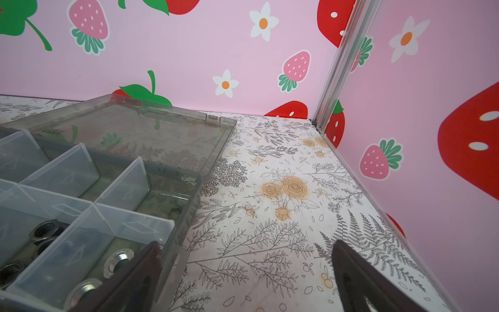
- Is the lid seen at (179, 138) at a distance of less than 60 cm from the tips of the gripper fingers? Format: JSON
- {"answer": true}
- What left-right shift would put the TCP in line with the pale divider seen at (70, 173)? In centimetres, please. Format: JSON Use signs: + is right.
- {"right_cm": -20.4}
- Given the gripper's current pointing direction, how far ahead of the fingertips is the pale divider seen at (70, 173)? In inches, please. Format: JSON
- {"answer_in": 4.1}
